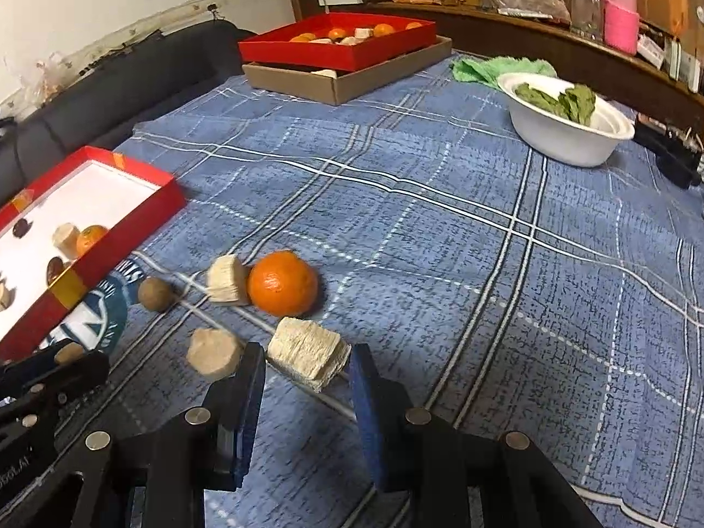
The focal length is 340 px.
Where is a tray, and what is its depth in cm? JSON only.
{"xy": [271, 47], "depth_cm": 40.9}
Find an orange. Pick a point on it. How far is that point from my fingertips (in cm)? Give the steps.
Where the fingertips would meet: at (308, 366), depth: about 12.9 cm
Orange: at (283, 284), depth: about 16.0 cm
Ahead = object depth - fingertip depth = 16.0 - 12.9 = 3.1 cm
Right of the fingertips: about -1.1 cm
Down from the fingertips: about -3.2 cm
Total distance = sqrt(ahead^2 + right^2 + down^2) = sqrt(3.1^2 + (-1.1)^2 + (-3.2)^2) = 4.6 cm
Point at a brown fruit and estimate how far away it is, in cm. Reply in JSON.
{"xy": [156, 293], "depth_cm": 18.8}
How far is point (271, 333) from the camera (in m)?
0.174
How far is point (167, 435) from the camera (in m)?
0.066
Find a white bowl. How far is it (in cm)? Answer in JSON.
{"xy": [574, 144], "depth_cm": 20.0}
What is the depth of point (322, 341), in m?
0.116
